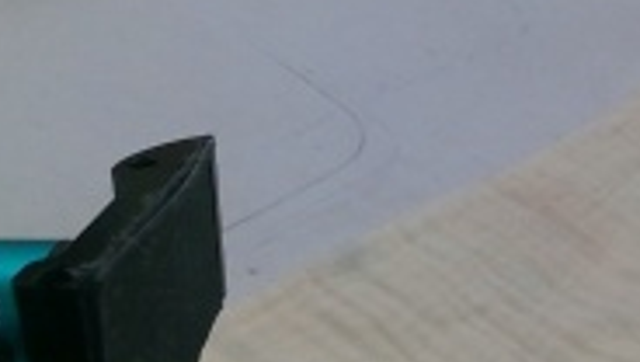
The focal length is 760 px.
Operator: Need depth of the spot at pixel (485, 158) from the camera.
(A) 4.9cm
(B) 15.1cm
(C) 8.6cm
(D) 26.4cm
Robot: (D) 26.4cm
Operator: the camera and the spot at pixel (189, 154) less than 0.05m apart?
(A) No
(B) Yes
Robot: (A) No
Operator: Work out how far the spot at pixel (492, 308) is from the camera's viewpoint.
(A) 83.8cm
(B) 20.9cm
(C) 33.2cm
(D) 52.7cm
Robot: (B) 20.9cm
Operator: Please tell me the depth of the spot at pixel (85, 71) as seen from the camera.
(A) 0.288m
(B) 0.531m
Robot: (A) 0.288m
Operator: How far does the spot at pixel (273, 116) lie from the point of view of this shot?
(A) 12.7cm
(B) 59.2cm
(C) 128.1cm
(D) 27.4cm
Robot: (D) 27.4cm
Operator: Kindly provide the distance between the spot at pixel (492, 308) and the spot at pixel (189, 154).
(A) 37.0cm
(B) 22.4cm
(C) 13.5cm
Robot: (C) 13.5cm
